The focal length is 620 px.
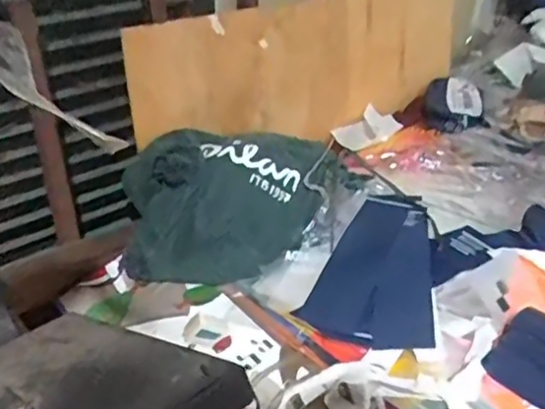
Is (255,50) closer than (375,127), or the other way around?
(255,50)

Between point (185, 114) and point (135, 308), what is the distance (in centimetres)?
40.1

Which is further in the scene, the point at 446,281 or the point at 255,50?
the point at 255,50

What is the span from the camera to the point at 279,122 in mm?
1505

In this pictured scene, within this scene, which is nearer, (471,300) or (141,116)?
(471,300)

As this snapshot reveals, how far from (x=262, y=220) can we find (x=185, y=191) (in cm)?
16.3

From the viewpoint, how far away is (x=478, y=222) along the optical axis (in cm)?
131.1

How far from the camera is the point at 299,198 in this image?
1.269m

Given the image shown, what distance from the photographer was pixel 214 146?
122.9 cm

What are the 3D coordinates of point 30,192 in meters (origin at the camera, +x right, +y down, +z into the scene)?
(-0.474, -0.024, 1.226)

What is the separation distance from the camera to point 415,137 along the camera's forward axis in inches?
61.91

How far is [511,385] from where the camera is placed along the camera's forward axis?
0.905 metres

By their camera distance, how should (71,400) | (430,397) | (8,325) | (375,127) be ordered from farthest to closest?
(375,127) → (430,397) → (8,325) → (71,400)

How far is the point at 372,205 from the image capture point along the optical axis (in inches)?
52.47

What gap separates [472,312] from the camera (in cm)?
101.8

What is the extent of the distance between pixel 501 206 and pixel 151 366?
1.011 metres

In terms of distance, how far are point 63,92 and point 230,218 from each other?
1.478 feet

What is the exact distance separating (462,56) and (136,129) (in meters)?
1.500

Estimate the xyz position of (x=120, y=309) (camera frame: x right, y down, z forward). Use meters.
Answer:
(-0.285, 0.197, 1.168)

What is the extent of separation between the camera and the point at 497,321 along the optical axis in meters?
1.011

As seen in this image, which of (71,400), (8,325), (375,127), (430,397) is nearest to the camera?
(71,400)

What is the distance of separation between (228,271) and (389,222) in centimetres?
35.4

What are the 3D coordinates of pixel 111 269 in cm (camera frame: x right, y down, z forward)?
(-31.0, 12.6, 120.0)
